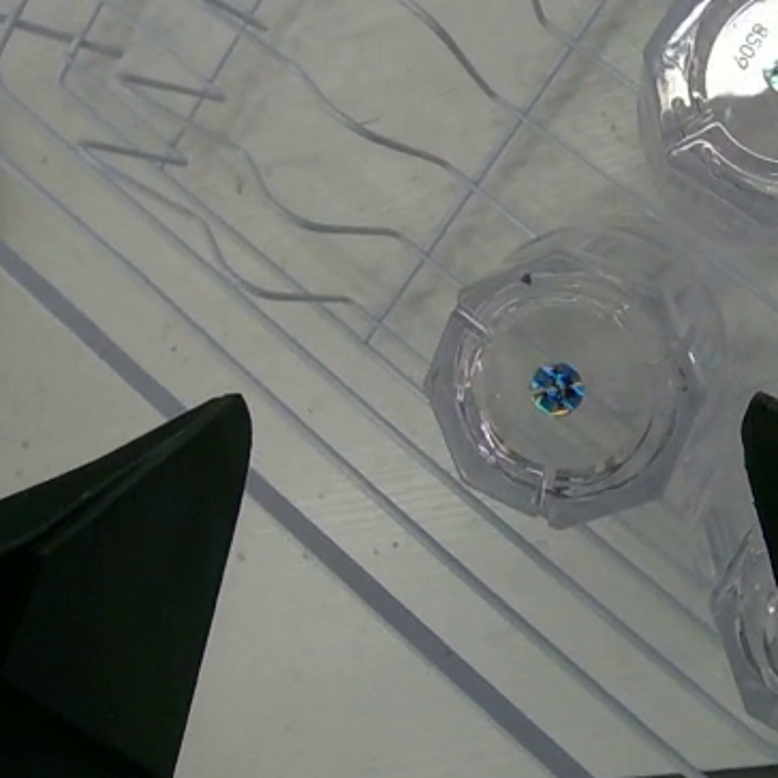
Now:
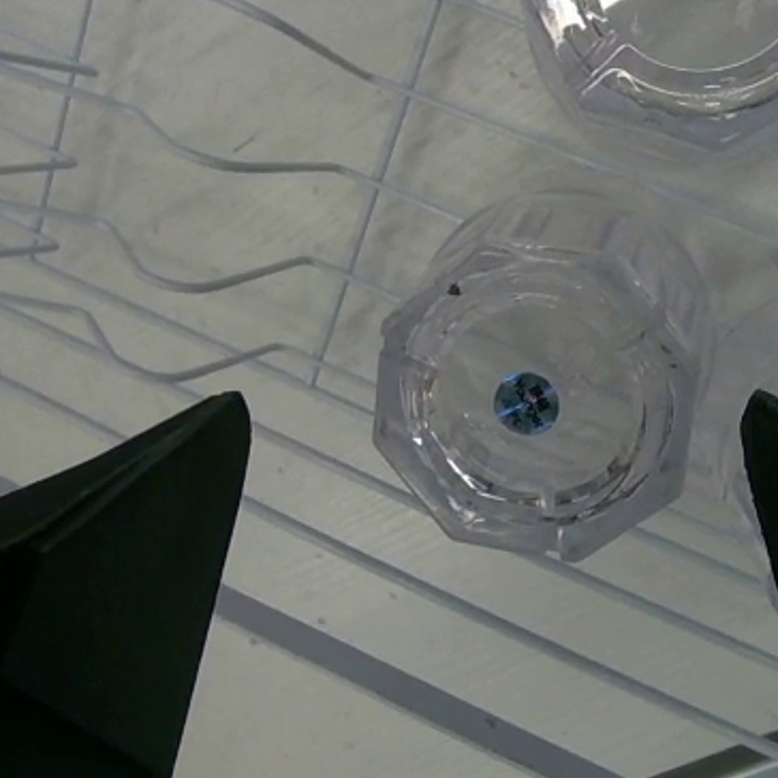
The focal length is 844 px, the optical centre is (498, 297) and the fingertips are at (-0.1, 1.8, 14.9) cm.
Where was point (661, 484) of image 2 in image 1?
[646, 485]
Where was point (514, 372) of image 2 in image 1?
[553, 360]
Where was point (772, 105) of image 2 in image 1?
out of view
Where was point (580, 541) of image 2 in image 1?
[568, 513]
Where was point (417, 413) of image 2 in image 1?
[466, 373]
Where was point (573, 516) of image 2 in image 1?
[567, 493]
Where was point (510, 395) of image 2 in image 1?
[545, 378]
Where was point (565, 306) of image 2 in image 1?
[610, 318]
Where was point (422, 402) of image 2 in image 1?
[471, 365]
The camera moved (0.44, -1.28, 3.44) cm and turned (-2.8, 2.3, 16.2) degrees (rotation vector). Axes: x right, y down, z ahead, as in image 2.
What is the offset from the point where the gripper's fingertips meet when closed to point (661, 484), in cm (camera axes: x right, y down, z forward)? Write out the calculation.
Same point in image 1: (646, 485)
Lens distortion: small
Without the rotation = (646, 485) rotated by (2.8, -2.3, -16.2) degrees = (651, 398)
Disparity in y = 398 - 484 = -86 px
Pixels from centre = 398 - 297 = 101 px
Depth = (focal length * move down - pixels from centre * move ahead) / disparity = (844 * (-1.28) - 101 * 3.44) / (-86) = (-1080.32 - 347.44) / (-86) = -1427.76 / (-86) = 16.6 cm
Right of the camera = (x - centre x) * depth / focal length = (661 - 498) * 16.6 / 844 = 3.2 cm
Down from the camera = (y - centre y) * depth / focal length = (484 - 297) * 16.6 / 844 = 3.7 cm
From the fingertips = (right, down, depth) - fingertips = (3.2, 3.7, 16.6) - (-0.1, 1.8, 14.9) = (3.3, 1.9, 1.7) cm
Between the fingers? no
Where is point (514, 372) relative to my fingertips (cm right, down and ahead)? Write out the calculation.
Same point in image 1: (553, 360)
Lens distortion: small
Without the rotation = (553, 360) rotated by (2.8, -2.3, -16.2) degrees = (529, 306)
Disparity in y = 306 - 372 = -66 px
Pixels from centre = 306 - 297 = 9 px
Depth = (focal length * move down - pixels from centre * move ahead) / disparity = (844 * (-1.28) - 9 * 3.44) / (-66) = (-1080.32 - 30.96) / (-66) = -1111.28 / (-66) = 16.8 cm
Right of the camera = (x - centre x) * depth / focal length = (514 - 498) * 16.8 / 844 = 0.3 cm
Down from the camera = (y - centre y) * depth / focal length = (372 - 297) * 16.8 / 844 = 1.5 cm
From the fingertips = (right, down, depth) - fingertips = (0.3, 1.5, 16.8) - (-0.1, 1.8, 14.9) = (0.4, -0.3, 1.9) cm
Between the fingers? maybe
